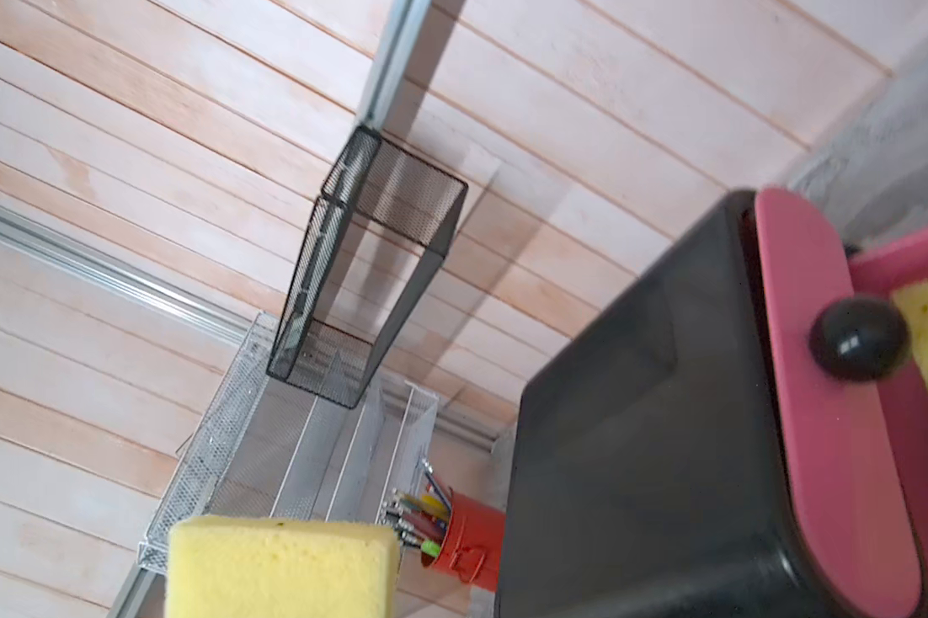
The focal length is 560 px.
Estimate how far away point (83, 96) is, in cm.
70.6
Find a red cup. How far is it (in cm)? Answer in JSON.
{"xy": [471, 549], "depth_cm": 67.9}
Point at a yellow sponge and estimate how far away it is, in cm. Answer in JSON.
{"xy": [302, 581], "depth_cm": 17.0}
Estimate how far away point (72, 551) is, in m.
0.71
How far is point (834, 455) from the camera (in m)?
0.19
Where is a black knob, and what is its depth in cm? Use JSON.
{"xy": [858, 332], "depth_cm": 20.4}
